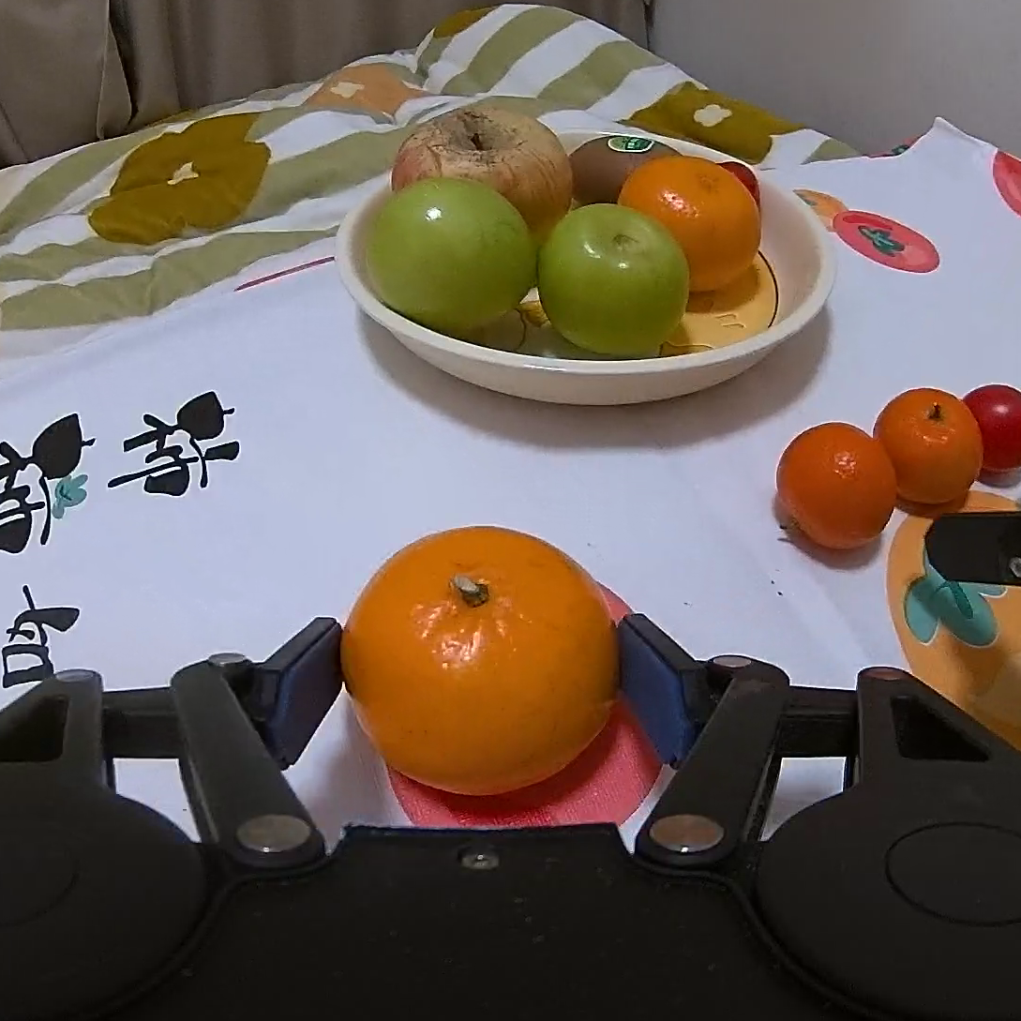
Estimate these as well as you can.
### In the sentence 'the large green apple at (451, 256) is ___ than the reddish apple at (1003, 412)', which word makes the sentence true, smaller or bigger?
bigger

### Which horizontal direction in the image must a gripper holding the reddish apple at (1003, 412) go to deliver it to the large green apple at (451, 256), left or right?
left

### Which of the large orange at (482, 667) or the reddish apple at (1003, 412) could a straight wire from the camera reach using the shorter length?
the large orange

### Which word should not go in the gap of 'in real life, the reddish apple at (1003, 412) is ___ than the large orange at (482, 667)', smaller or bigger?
bigger

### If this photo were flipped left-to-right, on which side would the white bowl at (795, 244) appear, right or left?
left

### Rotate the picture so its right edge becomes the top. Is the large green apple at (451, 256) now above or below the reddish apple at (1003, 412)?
below

